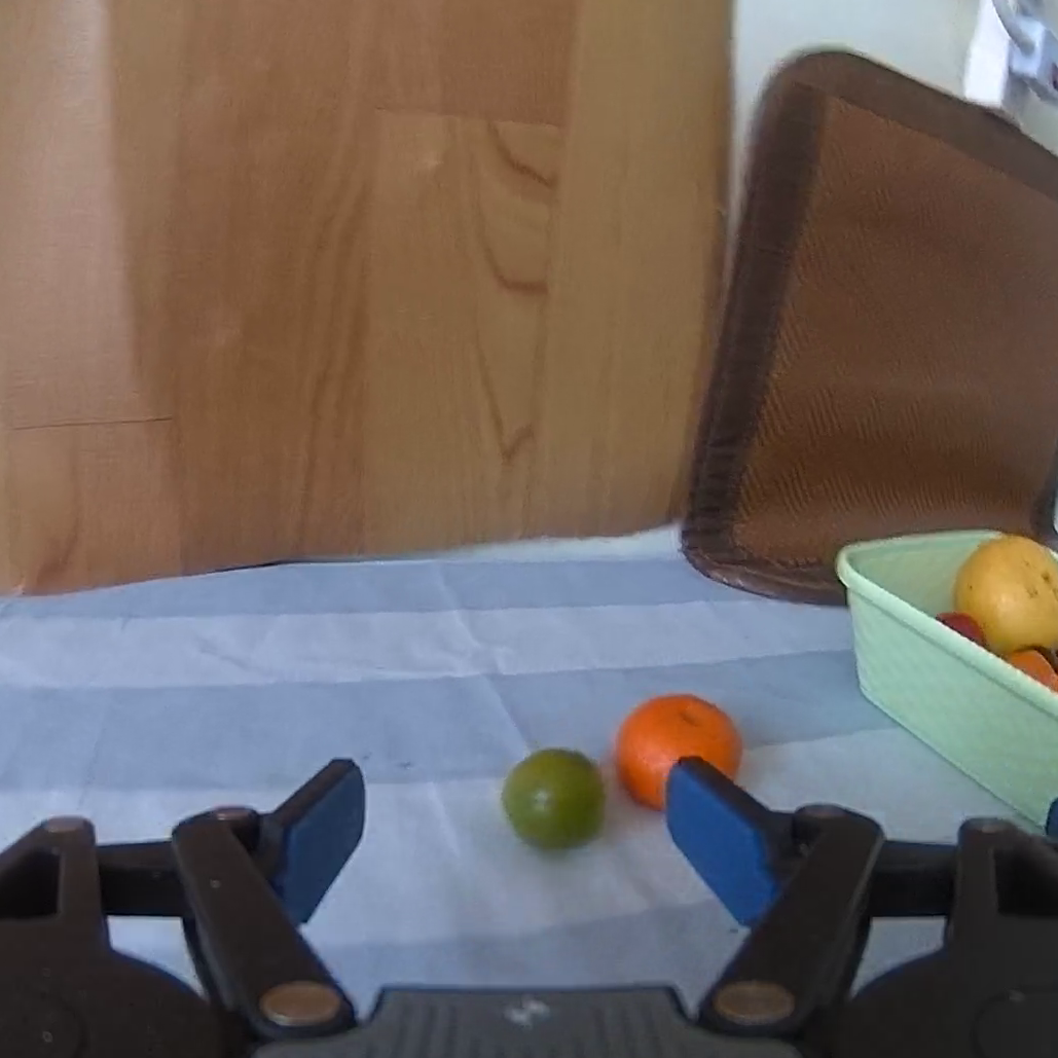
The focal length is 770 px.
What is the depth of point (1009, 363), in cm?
45.0
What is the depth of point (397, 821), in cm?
21.0
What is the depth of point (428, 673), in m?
0.29
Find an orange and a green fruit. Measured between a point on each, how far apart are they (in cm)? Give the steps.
Orange: pixel (664, 731), depth ≈ 21.8 cm
Green fruit: pixel (556, 791), depth ≈ 19.9 cm
Offset across the image ≈ 3.4 cm
Depth offset = 21.8 - 19.9 = 1.9 cm
Total distance = sqrt(offset across the image^2 + depth offset^2) = sqrt(3.4^2 + 1.9^2) = 3.9 cm
